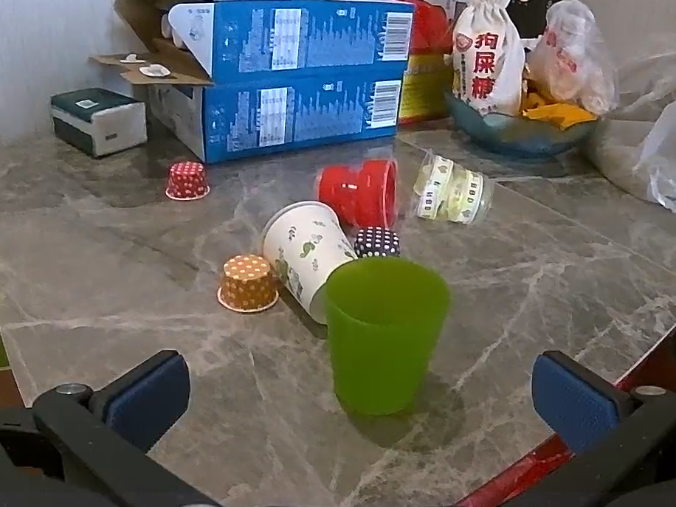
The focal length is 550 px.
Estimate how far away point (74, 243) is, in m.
0.491
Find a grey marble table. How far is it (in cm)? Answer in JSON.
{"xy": [123, 253], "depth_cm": 48.3}
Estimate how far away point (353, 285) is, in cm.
33.6
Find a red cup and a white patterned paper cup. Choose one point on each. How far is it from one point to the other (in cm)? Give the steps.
Red cup: pixel (359, 191), depth ≈ 52.5 cm
White patterned paper cup: pixel (307, 247), depth ≈ 41.3 cm
Offset in the image plane ≈ 6.4 cm
Depth offset = 52.5 - 41.3 = 11.2 cm
Distance = √(offset in the image plane² + depth offset²) = √(6.4² + 11.2²) = 12.9 cm
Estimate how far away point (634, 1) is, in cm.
99.6
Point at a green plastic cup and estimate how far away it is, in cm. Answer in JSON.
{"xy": [385, 335], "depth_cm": 29.9}
